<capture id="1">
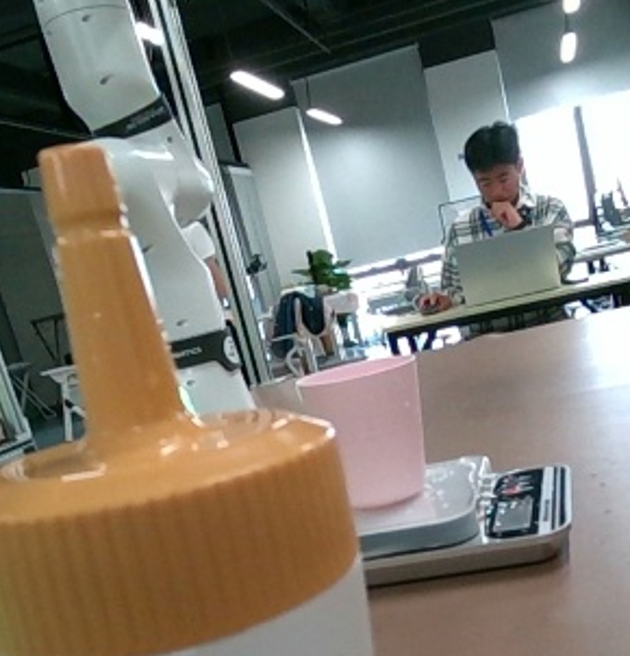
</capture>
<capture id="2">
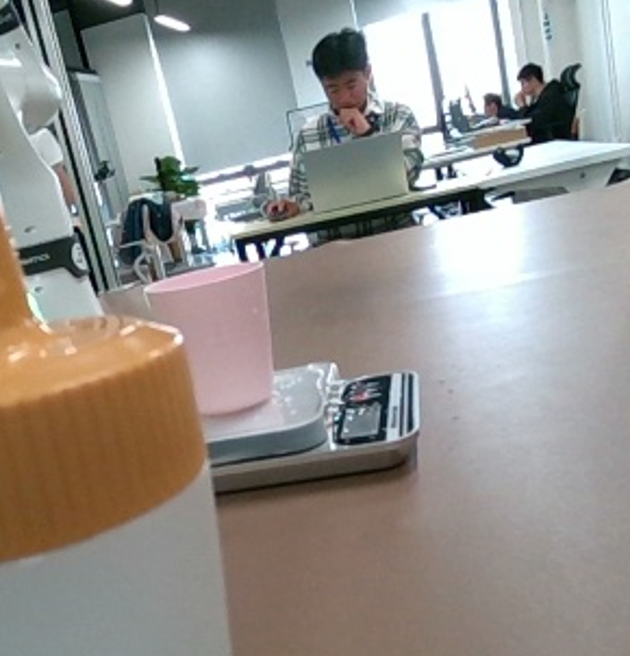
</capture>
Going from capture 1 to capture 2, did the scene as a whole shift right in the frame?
no

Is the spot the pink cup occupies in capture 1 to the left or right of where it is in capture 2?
right

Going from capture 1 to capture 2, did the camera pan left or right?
right

